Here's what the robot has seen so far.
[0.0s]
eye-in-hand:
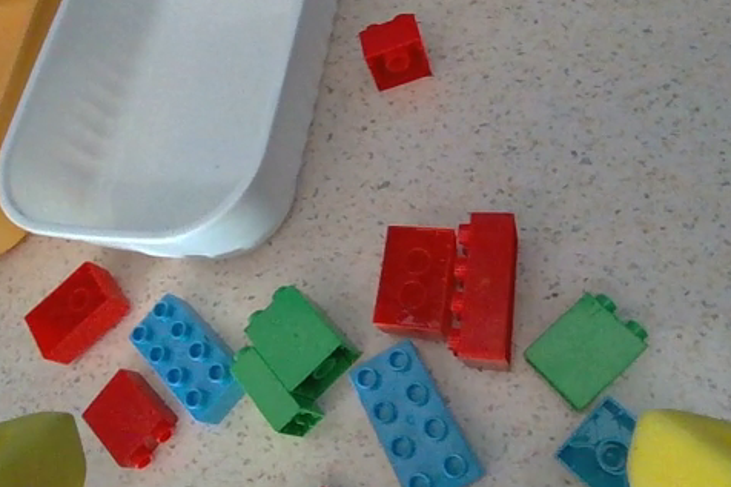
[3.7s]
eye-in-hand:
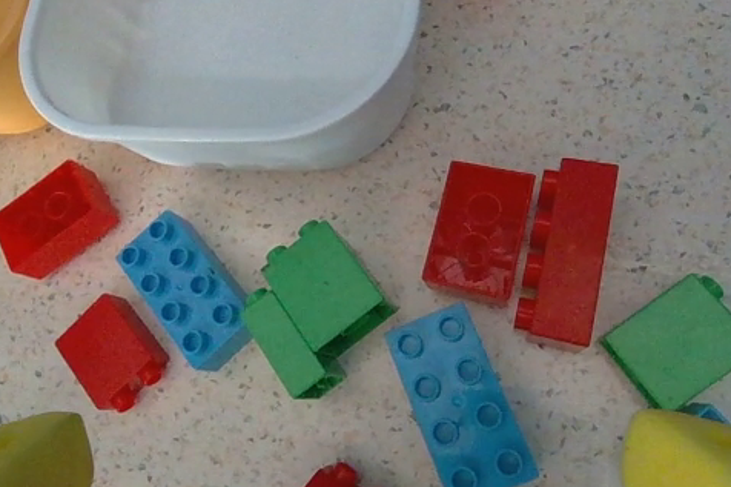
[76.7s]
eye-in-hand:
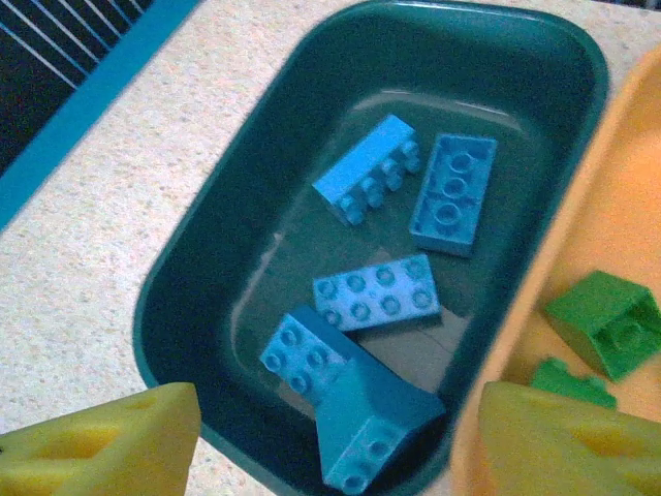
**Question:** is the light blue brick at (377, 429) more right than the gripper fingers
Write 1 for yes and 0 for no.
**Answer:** 1

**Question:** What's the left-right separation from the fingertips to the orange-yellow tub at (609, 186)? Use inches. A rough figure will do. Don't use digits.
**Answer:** right six inches

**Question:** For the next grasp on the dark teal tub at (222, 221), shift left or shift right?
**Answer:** left

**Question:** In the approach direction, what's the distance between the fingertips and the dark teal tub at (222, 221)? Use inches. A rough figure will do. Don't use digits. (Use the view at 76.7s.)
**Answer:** six inches

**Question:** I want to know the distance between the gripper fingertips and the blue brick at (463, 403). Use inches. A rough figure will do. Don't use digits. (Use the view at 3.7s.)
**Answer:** five inches

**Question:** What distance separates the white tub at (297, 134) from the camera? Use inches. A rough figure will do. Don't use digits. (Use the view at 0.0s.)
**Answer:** twelve inches

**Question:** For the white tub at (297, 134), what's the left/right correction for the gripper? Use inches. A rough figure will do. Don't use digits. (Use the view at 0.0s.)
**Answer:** left one inch

